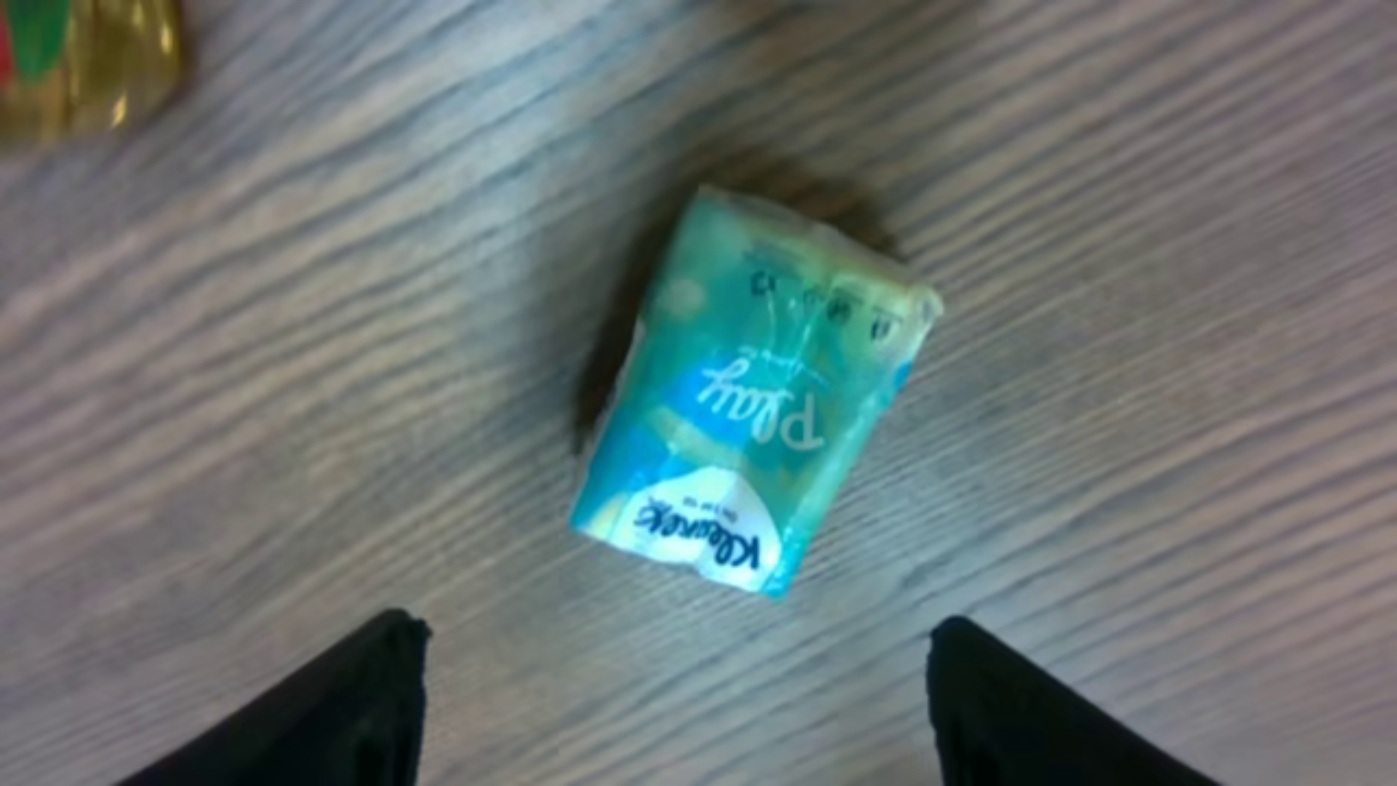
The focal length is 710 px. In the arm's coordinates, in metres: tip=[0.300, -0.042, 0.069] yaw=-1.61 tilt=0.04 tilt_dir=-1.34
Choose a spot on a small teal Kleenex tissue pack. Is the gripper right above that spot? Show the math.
Small teal Kleenex tissue pack: pixel (754, 415)
Spot straight below the gripper: (682, 467)
Gap right in the image ≈ 0.014 m
Gap up in the image ≈ 0.012 m
Image right, in the arm's axes = (cos(yaw), sin(yaw)) = (cos(-1.61), sin(-1.61)) = (-0.039, -0.999)
Image up, in the arm's axes = (-sin(yaw), cos(yaw)) = (0.999, -0.039)
Move = gap right × image right + gap up × image up = 0.014 × (-0.039, -0.999) + 0.012 × (0.999, -0.039) = (0.011, -0.014) m
New position = tip + move = (0.300, -0.042) + (0.011, -0.014) = (0.311, -0.056) m
Length of the move = √(0.011² + (-0.014)²) = 0.018 m
Lined up (within 0.02 m)? 0.018 < 0.02, so yes
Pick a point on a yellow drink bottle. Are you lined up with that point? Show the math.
Yellow drink bottle: pixel (88, 53)
Spot straight below the gripper: (682, 467)
Gap right in the image ≈ -0.110 m
Gap up in the image ≈ 0.075 m
Image right, in the arm's axes = (cos(yaw), sin(yaw)) = (cos(-1.61), sin(-1.61)) = (-0.039, -0.999)
Image up, in the arm's axes = (-sin(yaw), cos(yaw)) = (0.999, -0.039)
Move = gap right × image right + gap up × image up = -0.110 × (-0.039, -0.999) + 0.075 × (0.999, -0.039) = (0.079, 0.107) m
New position = tip + move = (0.300, -0.042) + (0.079, 0.107) = (0.379, 0.065) m
Length of the move = √(0.079² + 0.107²) = 0.133 m
Lined up (within 0.02 m)? 0.133 ≥ 0.02, so no
